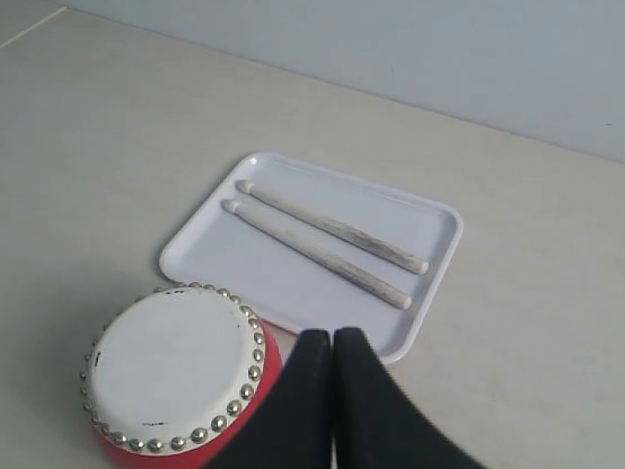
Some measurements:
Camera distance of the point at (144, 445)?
around 34.6 cm
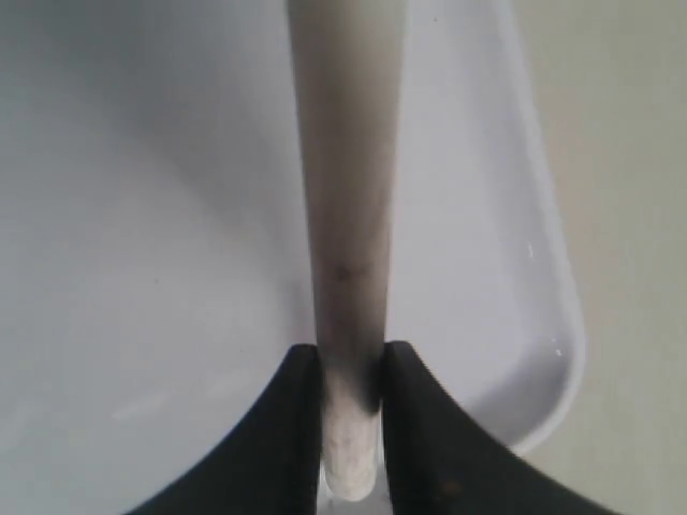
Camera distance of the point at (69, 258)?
around 12.8 cm
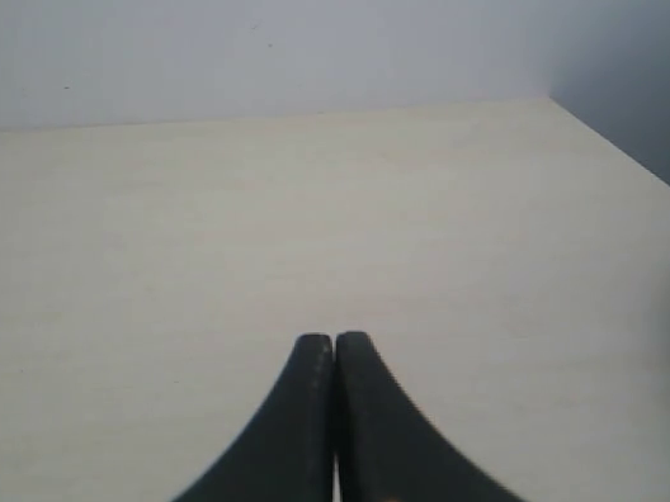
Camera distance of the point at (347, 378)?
around 9.9 cm
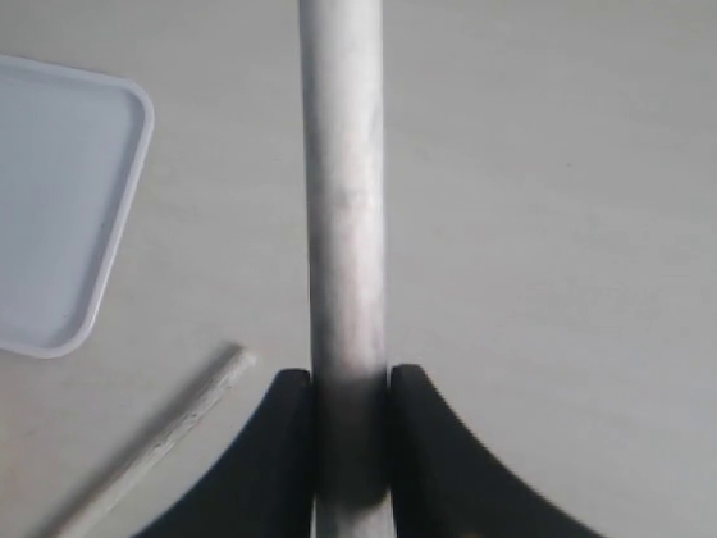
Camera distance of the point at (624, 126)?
around 41.9 cm
